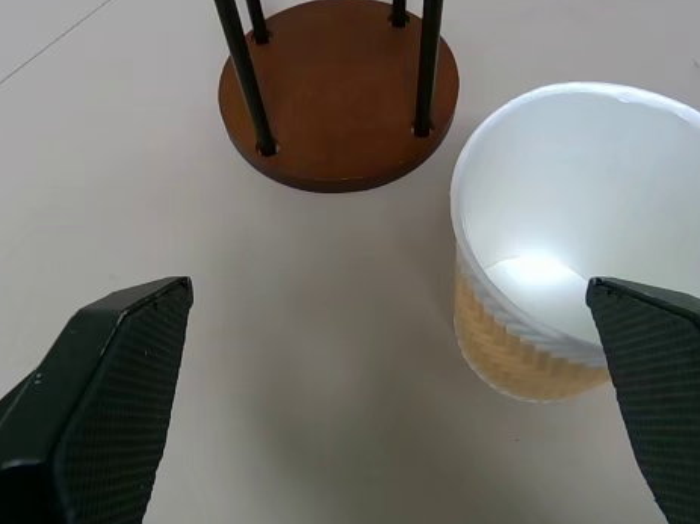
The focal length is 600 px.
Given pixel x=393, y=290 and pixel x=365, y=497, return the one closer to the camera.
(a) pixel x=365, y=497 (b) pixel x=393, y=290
(a)
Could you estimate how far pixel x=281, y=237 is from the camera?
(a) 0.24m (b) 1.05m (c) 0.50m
(a)
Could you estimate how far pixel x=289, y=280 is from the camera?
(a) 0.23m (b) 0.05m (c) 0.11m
(a)
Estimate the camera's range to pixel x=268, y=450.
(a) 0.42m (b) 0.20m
(b)
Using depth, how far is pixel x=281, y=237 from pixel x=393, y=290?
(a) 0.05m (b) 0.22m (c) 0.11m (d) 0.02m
(a)
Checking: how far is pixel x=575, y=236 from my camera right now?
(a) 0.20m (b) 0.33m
(a)
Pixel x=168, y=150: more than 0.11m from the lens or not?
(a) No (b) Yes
(b)
